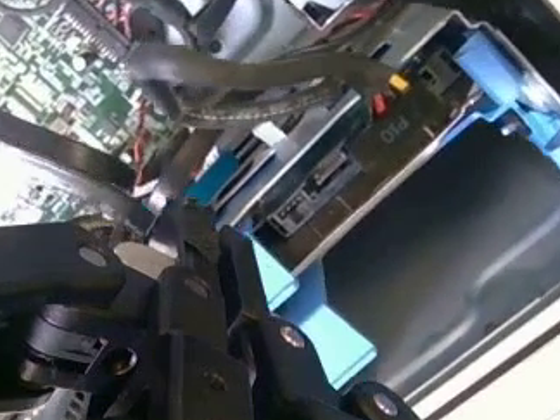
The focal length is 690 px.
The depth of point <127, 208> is 15.8 centimeters.
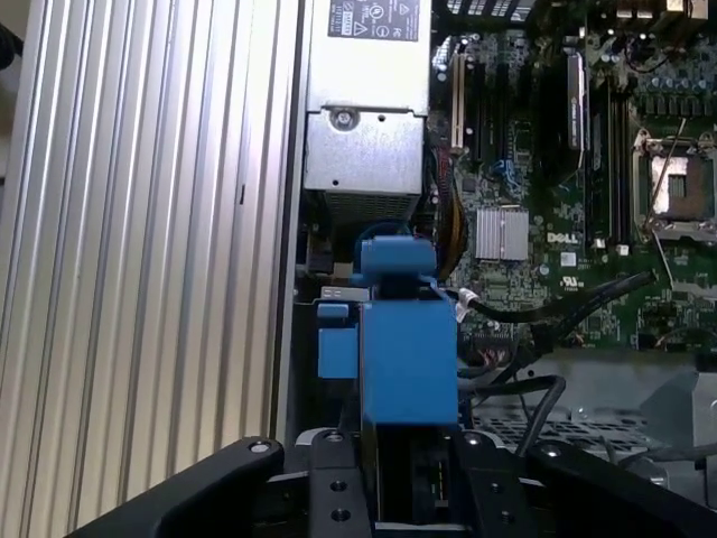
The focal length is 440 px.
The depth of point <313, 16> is 24.1 centimeters.
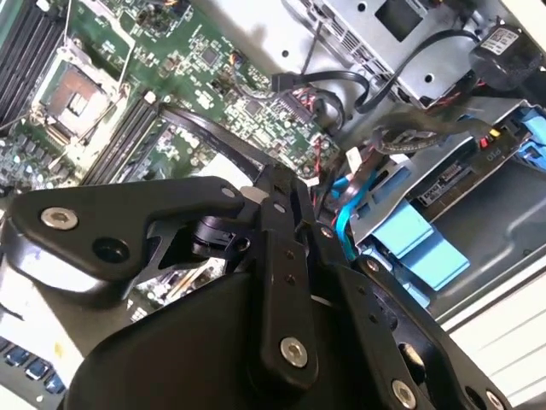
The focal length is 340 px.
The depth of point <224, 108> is 31.2 centimeters.
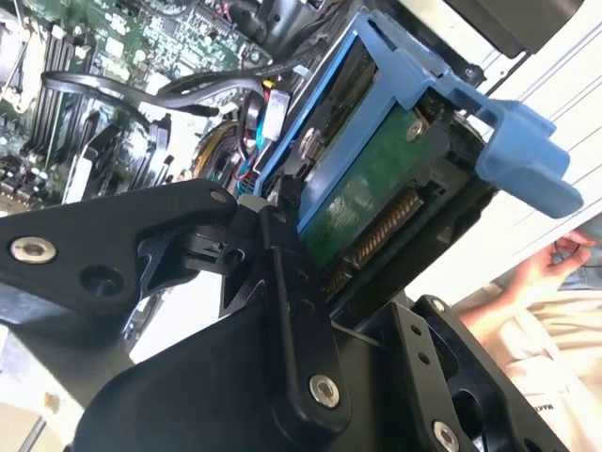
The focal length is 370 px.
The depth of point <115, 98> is 20.5 centimeters.
